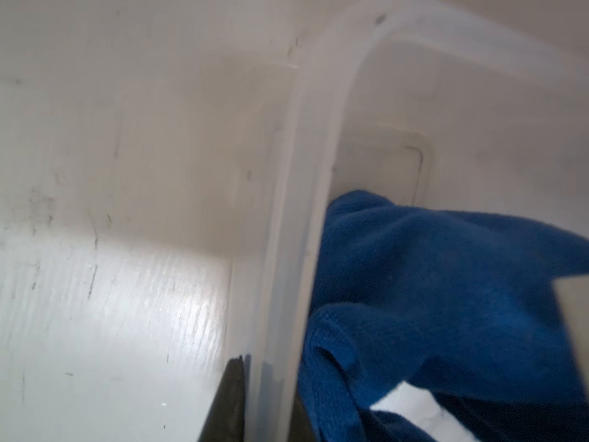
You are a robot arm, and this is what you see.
- Depth check: which is nearer the camera, the surface at 60,184 or the surface at 145,394?
[a] the surface at 145,394
[b] the surface at 60,184
- [b]
- Please tell me the depth of the surface at 139,244 as seen from the camera.
[a] 20.3 cm
[b] 36.0 cm
[c] 11.4 cm
[d] 64.1 cm
- [c]
- Tell me the distance from the viewpoint to the surface at 123,114.
[a] 18.4 cm
[b] 33.7 cm
[c] 5.5 cm
[d] 10.1 cm
- [d]
- Compute the norm of the vector from the surface at 145,394 to the surface at 139,244.
[a] 3.9 cm
[b] 7.5 cm
- [b]
- Could you figure out which of the surface at 222,361 and the surface at 13,193 is farther away?
[a] the surface at 13,193
[b] the surface at 222,361
- [b]
- Say how far the surface at 13,193 is from the surface at 123,114.
[a] 5.2 cm
[b] 10.6 cm
- [a]
- What's the distance to the surface at 294,364 from the camera position?
[a] 5.4 cm
[b] 9.0 cm
[c] 14.9 cm
- [b]
